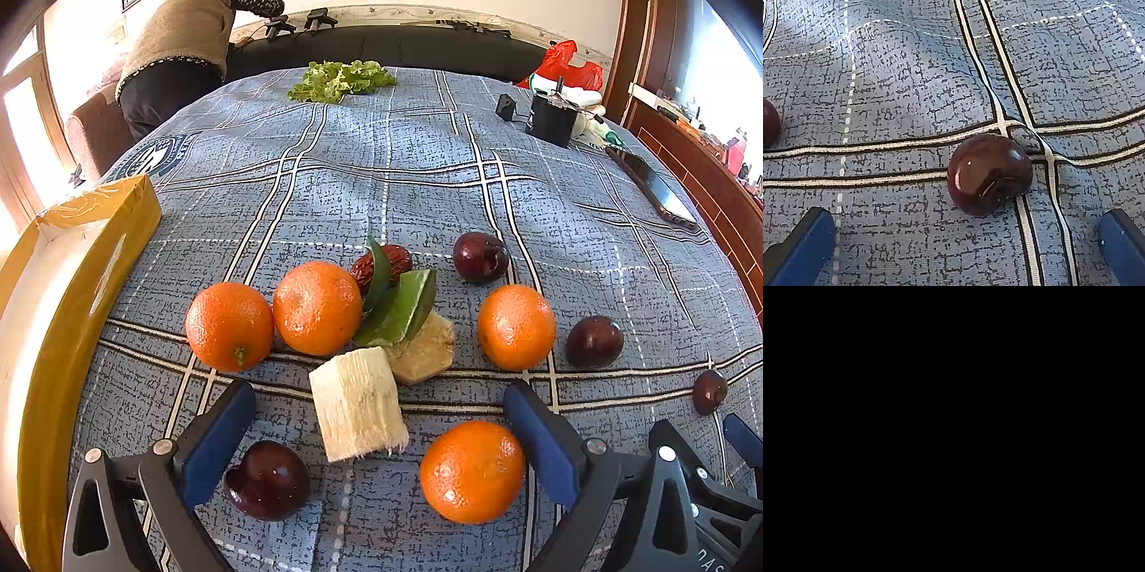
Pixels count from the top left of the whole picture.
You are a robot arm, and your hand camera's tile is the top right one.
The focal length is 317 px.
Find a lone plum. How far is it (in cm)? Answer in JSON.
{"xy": [989, 174], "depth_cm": 10.2}
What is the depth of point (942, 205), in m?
0.114
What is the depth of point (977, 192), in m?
0.102
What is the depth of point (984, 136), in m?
0.112
